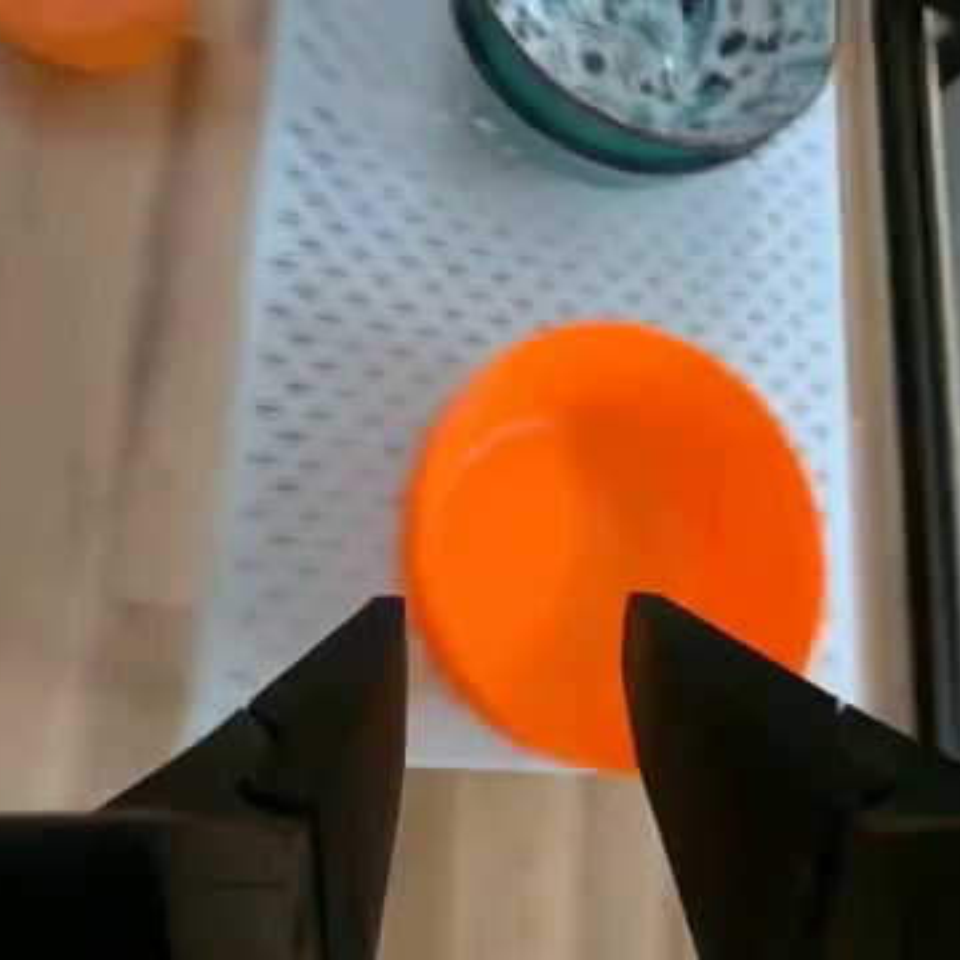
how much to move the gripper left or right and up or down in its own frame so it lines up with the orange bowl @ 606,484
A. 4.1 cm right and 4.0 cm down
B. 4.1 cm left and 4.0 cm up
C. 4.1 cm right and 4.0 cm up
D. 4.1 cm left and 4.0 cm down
A
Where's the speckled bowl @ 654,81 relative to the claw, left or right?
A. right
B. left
A
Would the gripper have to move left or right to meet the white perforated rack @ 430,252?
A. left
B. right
A
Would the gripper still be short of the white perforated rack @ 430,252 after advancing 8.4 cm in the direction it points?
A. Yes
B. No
A
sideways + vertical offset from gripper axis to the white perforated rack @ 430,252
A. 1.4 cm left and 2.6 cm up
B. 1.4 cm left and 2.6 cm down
A
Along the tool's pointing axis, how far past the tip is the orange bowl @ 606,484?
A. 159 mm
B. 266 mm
A
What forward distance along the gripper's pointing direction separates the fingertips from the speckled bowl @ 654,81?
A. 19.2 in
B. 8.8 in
B
